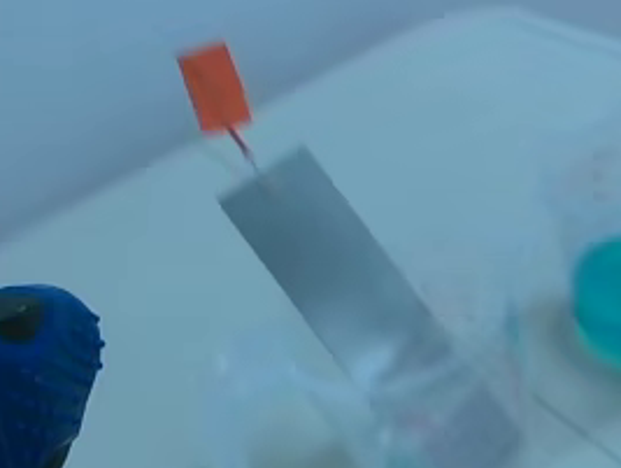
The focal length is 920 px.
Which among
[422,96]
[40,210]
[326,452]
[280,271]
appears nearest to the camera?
[280,271]

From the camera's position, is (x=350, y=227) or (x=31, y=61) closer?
(x=350, y=227)

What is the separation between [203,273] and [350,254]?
0.661 ft

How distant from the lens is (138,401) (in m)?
0.47

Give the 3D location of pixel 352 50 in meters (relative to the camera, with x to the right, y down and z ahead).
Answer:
(0.039, -0.166, 0.843)

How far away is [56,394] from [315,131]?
0.58 meters

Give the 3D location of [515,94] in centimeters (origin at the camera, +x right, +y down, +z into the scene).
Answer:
(14.3, -9.7, 63.6)

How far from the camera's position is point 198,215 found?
617mm

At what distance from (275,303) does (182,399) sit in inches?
3.10

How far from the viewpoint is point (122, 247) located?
60.9 cm

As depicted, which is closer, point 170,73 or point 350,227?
point 350,227

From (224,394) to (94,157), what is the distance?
17.82 inches

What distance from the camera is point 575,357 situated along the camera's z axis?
1.330 feet

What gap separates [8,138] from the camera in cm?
72.7

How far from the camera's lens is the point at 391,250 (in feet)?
1.71

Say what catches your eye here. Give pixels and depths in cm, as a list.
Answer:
- plate (336, 282): 37.1 cm

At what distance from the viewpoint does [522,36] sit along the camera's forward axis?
70.9 centimetres

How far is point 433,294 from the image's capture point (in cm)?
47.3
